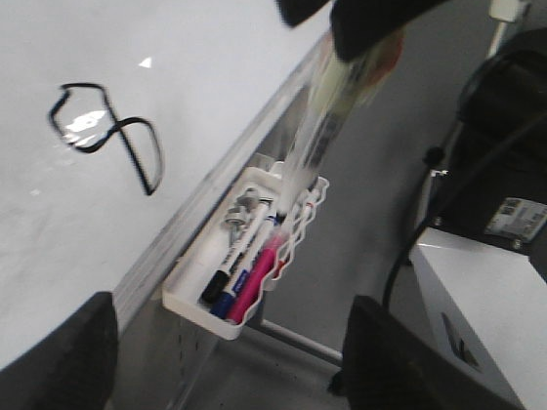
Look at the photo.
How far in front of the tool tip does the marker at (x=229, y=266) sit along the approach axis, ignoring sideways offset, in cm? Around 33.5 cm forward.
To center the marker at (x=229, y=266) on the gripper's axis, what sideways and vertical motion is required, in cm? The gripper should go 0.1 cm left and 17.2 cm down.
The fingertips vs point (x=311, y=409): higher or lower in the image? The fingertips are higher in the image.
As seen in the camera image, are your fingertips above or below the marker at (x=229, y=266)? In the camera image, the fingertips are below the marker at (x=229, y=266).
